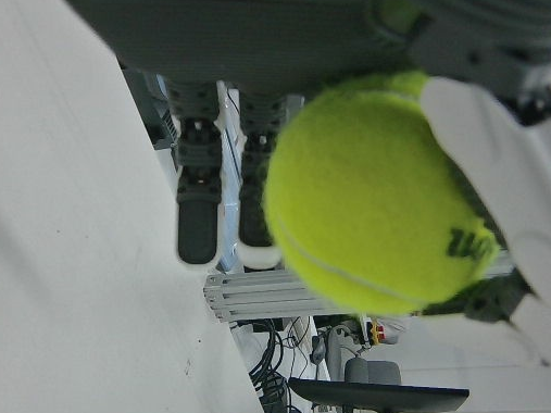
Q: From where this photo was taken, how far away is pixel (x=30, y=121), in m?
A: Pixel (x=30, y=121) appears at a camera distance of 0.404m.
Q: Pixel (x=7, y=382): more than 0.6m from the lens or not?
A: no
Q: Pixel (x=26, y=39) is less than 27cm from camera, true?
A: no
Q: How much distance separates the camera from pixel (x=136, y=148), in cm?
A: Pixel (x=136, y=148) is at a depth of 55.8cm.
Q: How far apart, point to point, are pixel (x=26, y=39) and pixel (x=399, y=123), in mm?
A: Measured point to point, pixel (x=26, y=39) and pixel (x=399, y=123) are 402mm apart.
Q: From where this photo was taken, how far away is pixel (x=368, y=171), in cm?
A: From the lens, pixel (x=368, y=171) is about 10.3cm away.
